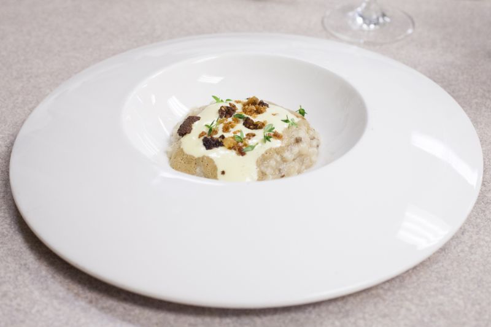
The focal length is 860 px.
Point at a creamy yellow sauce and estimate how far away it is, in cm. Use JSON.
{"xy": [230, 156], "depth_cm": 52.2}
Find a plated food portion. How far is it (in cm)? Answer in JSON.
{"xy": [243, 141], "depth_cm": 52.9}
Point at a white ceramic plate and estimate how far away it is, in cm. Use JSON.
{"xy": [213, 222], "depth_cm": 45.6}
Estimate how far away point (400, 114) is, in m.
0.533
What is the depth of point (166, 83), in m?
0.590
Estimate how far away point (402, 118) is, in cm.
53.0
